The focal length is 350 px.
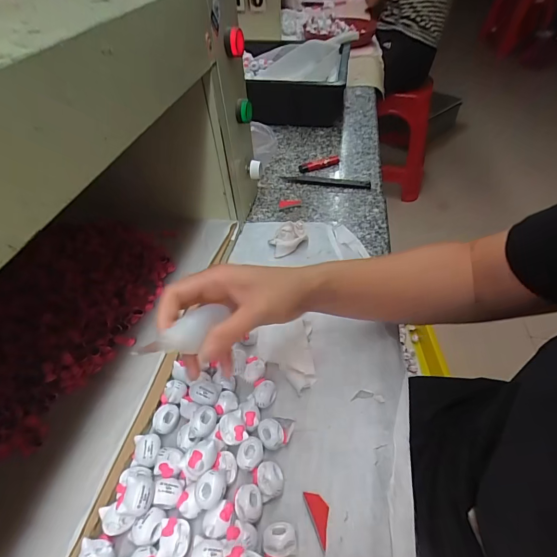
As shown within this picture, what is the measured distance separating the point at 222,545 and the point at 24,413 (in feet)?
0.70

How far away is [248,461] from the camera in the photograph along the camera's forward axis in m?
0.28

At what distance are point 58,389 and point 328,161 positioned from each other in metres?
0.58

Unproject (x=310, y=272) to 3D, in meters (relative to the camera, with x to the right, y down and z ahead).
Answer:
(0.027, -0.005, 0.293)

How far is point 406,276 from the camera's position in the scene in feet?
1.09

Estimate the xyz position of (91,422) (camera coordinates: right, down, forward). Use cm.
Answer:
(-16.8, 12.9, 31.8)

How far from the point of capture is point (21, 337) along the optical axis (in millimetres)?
371

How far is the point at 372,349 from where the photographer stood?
0.37m

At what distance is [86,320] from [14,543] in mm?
197

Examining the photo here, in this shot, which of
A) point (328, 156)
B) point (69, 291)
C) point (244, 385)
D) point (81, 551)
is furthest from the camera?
point (328, 156)

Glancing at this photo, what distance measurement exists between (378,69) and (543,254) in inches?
63.88

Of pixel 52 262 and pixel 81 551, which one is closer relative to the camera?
pixel 81 551

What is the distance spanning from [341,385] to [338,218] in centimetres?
29.0

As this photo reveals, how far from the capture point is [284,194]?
23.73 inches

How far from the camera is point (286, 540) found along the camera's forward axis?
0.24 m

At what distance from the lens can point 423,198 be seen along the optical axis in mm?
2533

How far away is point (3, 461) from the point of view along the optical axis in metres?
0.30

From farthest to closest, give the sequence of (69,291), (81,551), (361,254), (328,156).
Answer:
(328,156) → (361,254) → (69,291) → (81,551)

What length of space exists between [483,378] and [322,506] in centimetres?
33.1

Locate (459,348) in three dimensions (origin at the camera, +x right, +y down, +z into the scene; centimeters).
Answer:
(25.9, 10.1, 50.0)

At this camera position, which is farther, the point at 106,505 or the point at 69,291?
the point at 69,291

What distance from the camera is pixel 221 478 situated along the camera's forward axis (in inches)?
10.36

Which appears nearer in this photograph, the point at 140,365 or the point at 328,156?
the point at 140,365
